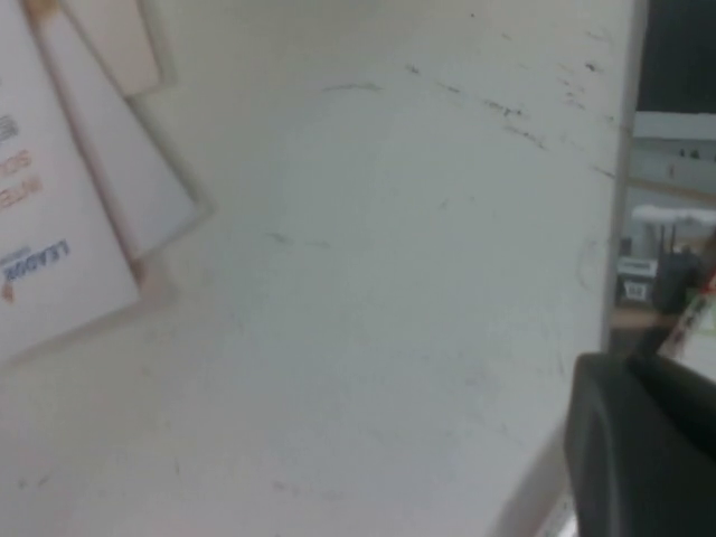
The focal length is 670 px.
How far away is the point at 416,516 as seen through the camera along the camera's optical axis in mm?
303

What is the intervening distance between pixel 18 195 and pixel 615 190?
10.48 inches

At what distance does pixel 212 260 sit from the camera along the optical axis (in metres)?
0.310

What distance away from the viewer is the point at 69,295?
320 millimetres

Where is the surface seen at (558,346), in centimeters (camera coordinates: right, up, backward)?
(8.8, -3.0, -28.6)

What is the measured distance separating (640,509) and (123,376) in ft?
0.948

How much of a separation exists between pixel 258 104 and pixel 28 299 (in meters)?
0.144

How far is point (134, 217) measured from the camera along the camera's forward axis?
311mm

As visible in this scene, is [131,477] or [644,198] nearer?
[644,198]

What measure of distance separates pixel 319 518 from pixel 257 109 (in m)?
0.188

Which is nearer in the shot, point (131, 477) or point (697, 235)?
point (697, 235)

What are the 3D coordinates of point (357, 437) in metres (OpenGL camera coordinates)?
(0.004, -0.073, -0.305)

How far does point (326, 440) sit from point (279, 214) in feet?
0.344

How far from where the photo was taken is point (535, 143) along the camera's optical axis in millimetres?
282

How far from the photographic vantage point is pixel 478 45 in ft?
0.933

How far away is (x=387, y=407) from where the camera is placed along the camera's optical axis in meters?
0.301

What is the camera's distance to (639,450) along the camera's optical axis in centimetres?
8.1

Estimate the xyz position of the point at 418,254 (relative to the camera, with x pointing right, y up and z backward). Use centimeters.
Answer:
(3.0, 0.9, -29.4)

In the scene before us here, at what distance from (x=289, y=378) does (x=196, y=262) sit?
0.069m

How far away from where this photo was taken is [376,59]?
0.292m
